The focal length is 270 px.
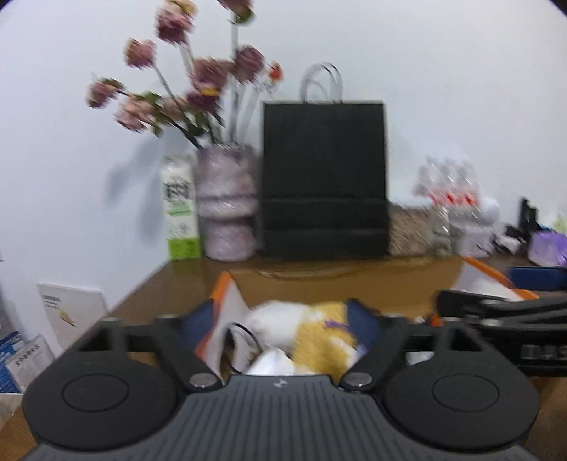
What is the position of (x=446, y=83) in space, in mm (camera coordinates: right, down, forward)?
(443, -411, 520)

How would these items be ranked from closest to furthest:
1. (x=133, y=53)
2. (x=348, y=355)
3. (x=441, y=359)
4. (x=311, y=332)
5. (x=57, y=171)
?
(x=441, y=359)
(x=348, y=355)
(x=311, y=332)
(x=133, y=53)
(x=57, y=171)

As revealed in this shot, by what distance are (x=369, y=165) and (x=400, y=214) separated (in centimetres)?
12.2

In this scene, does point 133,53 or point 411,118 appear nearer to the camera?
point 133,53

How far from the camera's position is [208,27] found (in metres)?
0.510

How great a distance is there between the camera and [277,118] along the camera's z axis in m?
0.482

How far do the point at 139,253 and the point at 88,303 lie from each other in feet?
1.101

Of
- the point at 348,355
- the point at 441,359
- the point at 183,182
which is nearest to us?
the point at 441,359

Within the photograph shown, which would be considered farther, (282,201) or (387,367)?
(282,201)

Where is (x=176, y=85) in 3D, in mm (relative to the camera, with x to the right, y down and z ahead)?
(-267, -387, 557)

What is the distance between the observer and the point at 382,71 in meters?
0.528

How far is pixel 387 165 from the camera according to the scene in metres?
0.478

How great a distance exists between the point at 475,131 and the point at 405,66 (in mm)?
266

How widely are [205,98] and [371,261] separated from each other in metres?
0.438

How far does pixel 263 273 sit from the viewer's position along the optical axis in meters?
0.307

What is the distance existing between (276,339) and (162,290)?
268mm

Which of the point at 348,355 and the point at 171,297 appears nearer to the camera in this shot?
the point at 348,355

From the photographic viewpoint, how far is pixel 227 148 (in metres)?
0.482

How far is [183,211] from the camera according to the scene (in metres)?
0.542

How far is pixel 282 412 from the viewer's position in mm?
48

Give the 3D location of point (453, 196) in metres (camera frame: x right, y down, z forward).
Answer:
(0.425, -0.100, 0.552)

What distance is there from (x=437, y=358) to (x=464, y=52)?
2.815 feet

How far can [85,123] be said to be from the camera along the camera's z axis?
0.585 meters
